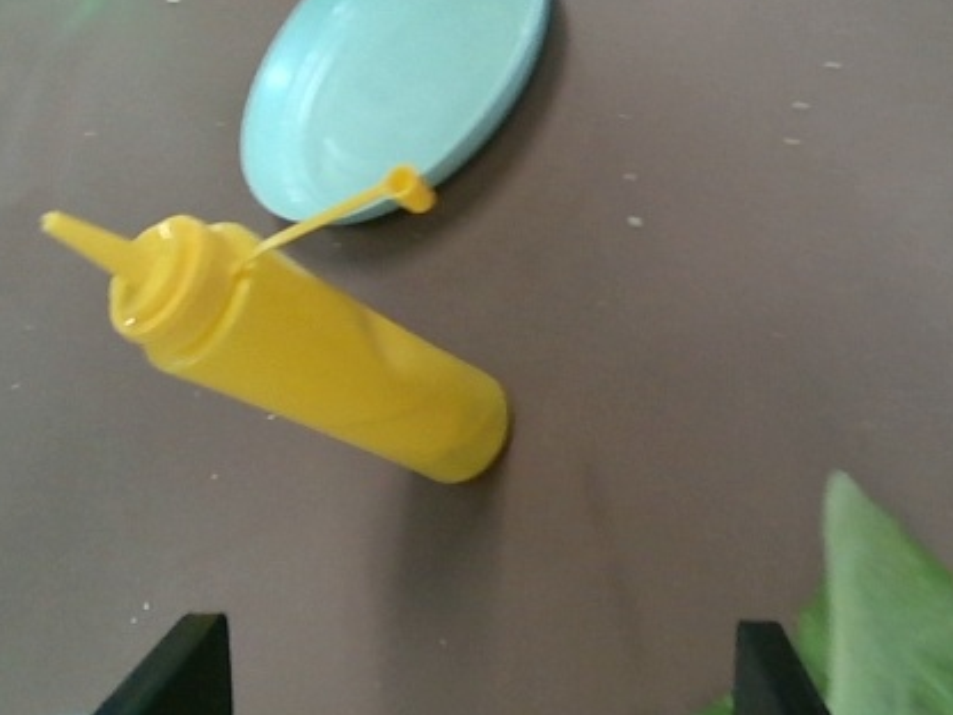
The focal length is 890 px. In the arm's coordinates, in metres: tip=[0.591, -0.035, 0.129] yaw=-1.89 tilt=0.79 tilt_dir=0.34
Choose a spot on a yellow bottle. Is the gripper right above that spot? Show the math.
Yellow bottle: at (218, 308)
Spot straight below the gripper: (744, 690)
Error right in the image ≈ -0.090 m
Error up in the image ≈ 0.094 m
Image right, in the arm's axes = (cos(yaw), sin(yaw)) = (cos(-1.89), sin(-1.89)) = (-0.314, -0.949)
Image up, in the arm's axes = (-sin(yaw), cos(yaw)) = (0.949, -0.314)
Move = error right × image right + error up × image up = -0.090 × (-0.314, -0.949) + 0.094 × (0.949, -0.314) = (0.117, 0.056) m
Target = tip + move = (0.591, -0.035) + (0.117, 0.056) = (0.708, 0.021) m
Length of the move = √(0.117² + 0.056²) = 0.130 m
Lined up (within 0.02 m)? 0.130 ≥ 0.02, so no
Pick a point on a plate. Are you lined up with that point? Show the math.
Plate: at (402, 60)
Spot straight below the gripper: (744, 690)
Error right in the image ≈ -0.155 m
Error up in the image ≈ 0.325 m
Image right, in the arm's axes = (cos(yaw), sin(yaw)) = (cos(-1.89), sin(-1.89)) = (-0.314, -0.949)
Image up, in the arm's axes = (-sin(yaw), cos(yaw)) = (0.949, -0.314)
Move = error right × image right + error up × image up = -0.155 × (-0.314, -0.949) + 0.325 × (0.949, -0.314) = (0.357, 0.045) m
Target = tip + move = (0.591, -0.035) + (0.357, 0.045) = (0.948, 0.010) m
Length of the move = √(0.357² + 0.045²) = 0.360 m
Lined up (within 0.02 m)? 0.360 ≥ 0.02, so no
